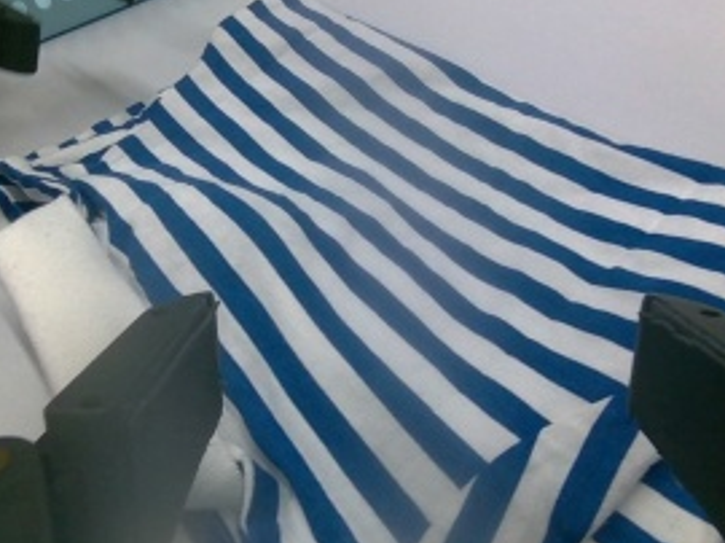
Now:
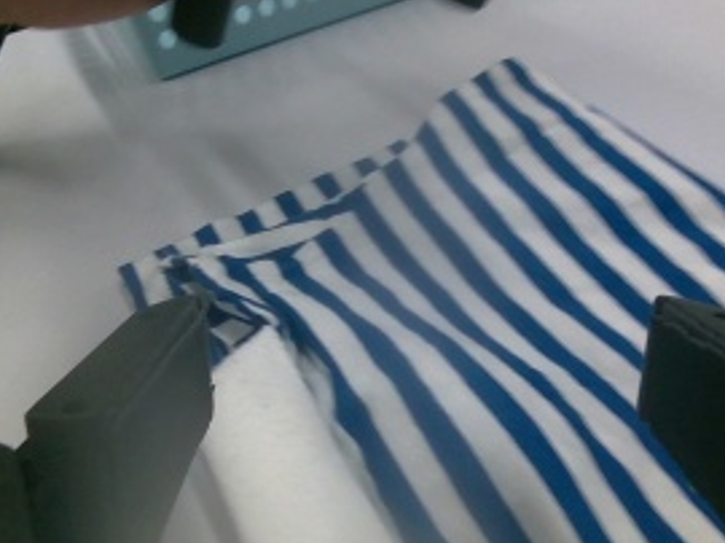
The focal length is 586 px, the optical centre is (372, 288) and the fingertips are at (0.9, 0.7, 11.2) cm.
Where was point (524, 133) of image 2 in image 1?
[290, 40]
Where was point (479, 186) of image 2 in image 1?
[253, 85]
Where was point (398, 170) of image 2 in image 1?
[188, 84]
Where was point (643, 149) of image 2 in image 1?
[384, 38]
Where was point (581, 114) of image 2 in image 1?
[338, 21]
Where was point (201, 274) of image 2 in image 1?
[16, 172]
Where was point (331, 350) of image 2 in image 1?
[117, 206]
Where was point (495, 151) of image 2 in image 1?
[267, 57]
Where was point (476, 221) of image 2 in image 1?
[251, 111]
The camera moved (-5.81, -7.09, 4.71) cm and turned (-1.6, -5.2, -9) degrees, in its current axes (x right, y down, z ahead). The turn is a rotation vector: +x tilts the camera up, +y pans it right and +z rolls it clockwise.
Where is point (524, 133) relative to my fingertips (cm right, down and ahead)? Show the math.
Match in image 1: (290, 40)
Lens distortion: small
With the camera's turn undone = (290, 40) rotated by (1.6, 5.2, 9) degrees = (384, 16)
Parallax in x = 384 - 524 = -140 px
Pixels from centre = 384 - 372 = 12 px
Depth = (focal length * move right - pixels from centre * move ahead) / parallax = (586 * (-5.81) - 12 * 4.71) / (-140) = (-3404.66 - 56.52) / (-140) = -3461.18 / (-140) = 24.7 cm
Right of the camera = (x - centre x) * depth / focal length = (524 - 372) * 24.7 / 586 = 6.4 cm
Down from the camera = (y - centre y) * depth / focal length = (133 - 288) * 24.7 / 586 = -6.5 cm
Offset = (right, down, depth) - fingertips = (6.4, -6.5, 24.7) - (0.9, 0.7, 11.2) = (5.5, -7.2, 13.5) cm
Between the fingers? no
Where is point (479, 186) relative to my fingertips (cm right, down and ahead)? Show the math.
Match in image 1: (253, 85)
Lens distortion: small
With the camera's turn undone = (253, 85) rotated by (1.6, 5.2, 9) degrees = (341, 57)
Parallax in x = 341 - 479 = -138 px
Pixels from centre = 341 - 372 = -31 px
Depth = (focal length * move right - pixels from centre * move ahead) / parallax = (586 * (-5.81) - (-31) * 4.71) / (-138) = (-3404.66 - (-146.01)) / (-138) = -3258.65 / (-138) = 23.6 cm
Right of the camera = (x - centre x) * depth / focal length = (479 - 372) * 23.6 / 586 = 4.3 cm
Down from the camera = (y - centre y) * depth / focal length = (186 - 288) * 23.6 / 586 = -4.1 cm
Offset = (right, down, depth) - fingertips = (4.3, -4.1, 23.6) - (0.9, 0.7, 11.2) = (3.4, -4.8, 12.4) cm
Between the fingers? no
